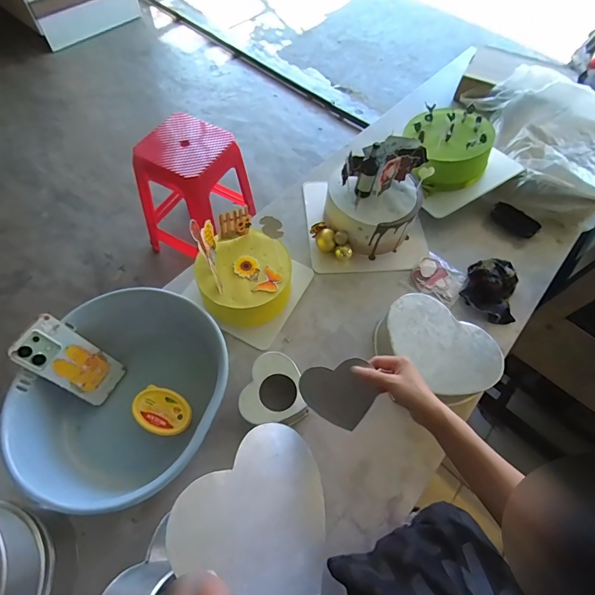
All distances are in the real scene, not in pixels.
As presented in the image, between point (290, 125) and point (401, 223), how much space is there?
152.9cm

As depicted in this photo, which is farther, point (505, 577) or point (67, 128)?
point (67, 128)

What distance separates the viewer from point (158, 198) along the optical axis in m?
1.54

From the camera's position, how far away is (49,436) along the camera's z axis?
542mm

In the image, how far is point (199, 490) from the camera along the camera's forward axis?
37.9cm

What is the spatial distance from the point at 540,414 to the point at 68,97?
2.83 meters

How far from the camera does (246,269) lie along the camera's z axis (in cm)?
66.5

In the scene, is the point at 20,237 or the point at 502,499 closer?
the point at 502,499

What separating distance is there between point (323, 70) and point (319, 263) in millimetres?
2197

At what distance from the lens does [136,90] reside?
7.145ft

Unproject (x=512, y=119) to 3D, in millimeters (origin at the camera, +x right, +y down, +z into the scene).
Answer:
(554, -460, 932)

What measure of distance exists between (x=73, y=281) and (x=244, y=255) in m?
1.19

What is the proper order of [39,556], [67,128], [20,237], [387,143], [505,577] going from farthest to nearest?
1. [67,128]
2. [20,237]
3. [387,143]
4. [39,556]
5. [505,577]

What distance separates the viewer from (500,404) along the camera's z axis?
1220 millimetres

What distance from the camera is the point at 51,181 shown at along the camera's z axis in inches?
68.19

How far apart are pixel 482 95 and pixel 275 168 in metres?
1.02

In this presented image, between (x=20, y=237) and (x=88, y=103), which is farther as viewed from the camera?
(x=88, y=103)

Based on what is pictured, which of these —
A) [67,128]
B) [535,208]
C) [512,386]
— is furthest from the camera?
[67,128]

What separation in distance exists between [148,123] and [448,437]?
7.211 ft

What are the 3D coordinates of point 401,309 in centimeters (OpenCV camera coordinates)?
(18.4, 2.1, 64.1)

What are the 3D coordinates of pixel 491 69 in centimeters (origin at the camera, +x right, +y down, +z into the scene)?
(55.5, -65.4, 103.5)

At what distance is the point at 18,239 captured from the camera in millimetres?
1533

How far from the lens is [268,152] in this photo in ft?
6.16
